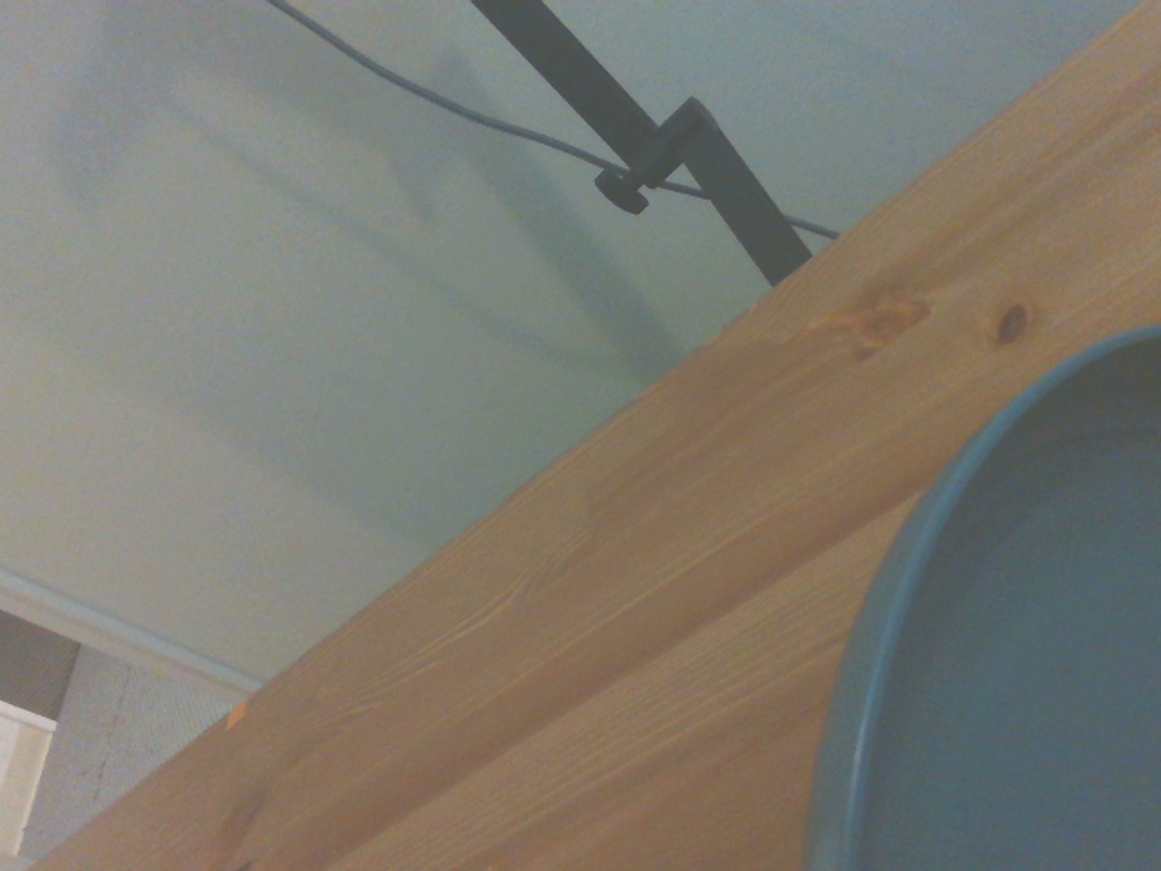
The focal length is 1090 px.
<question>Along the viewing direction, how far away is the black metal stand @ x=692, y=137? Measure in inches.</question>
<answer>24.5 inches</answer>
